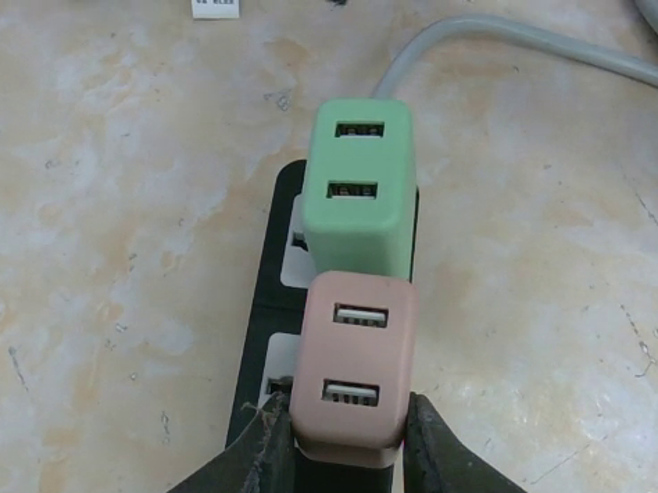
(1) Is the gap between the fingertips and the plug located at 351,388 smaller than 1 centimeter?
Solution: no
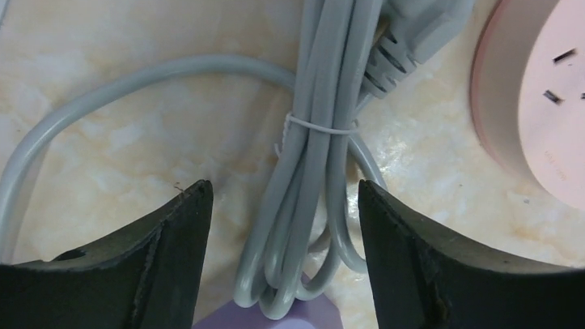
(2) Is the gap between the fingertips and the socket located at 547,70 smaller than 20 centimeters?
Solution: yes
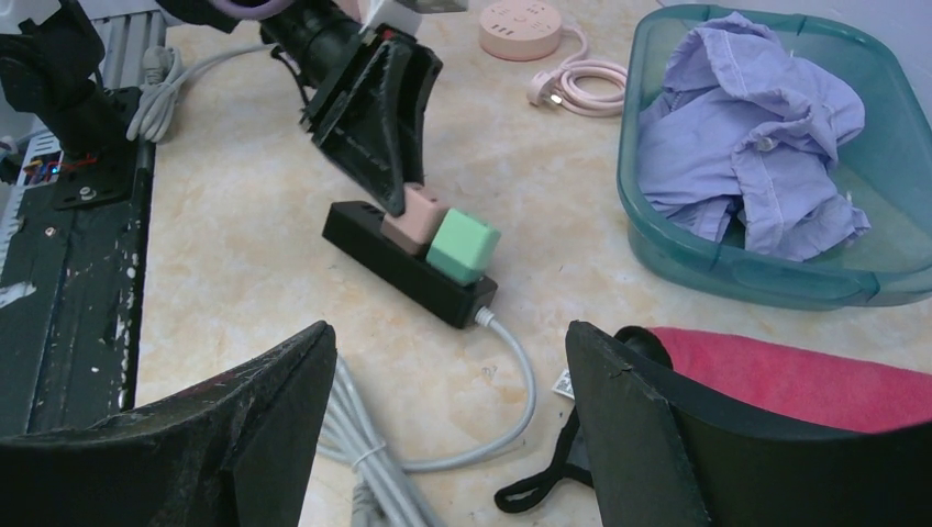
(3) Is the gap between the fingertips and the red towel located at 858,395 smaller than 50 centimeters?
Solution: yes
